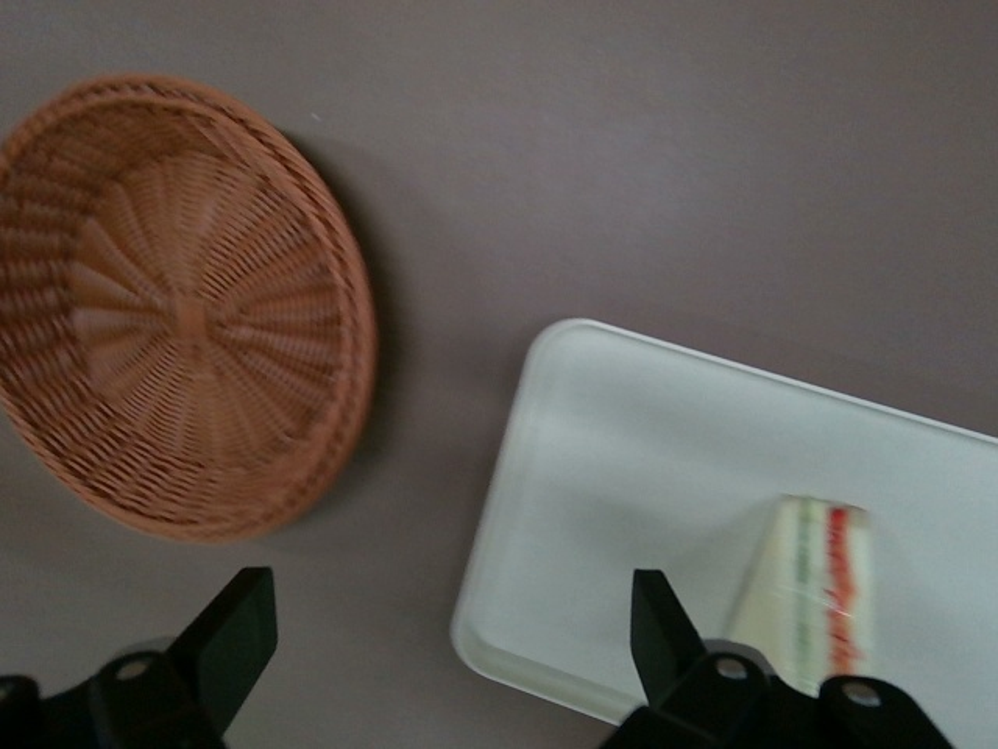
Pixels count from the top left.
Work out how far the basket seen at 173,312 is from the camera's viewpoint.
Answer: ~42.0 cm
By how much, and which way, is the basket seen at 173,312 off to the side of the gripper?
Answer: Left: 21.6 cm
As seen by the hand camera, should the hand move up or down to line up on the basket seen at 173,312?
Answer: Up
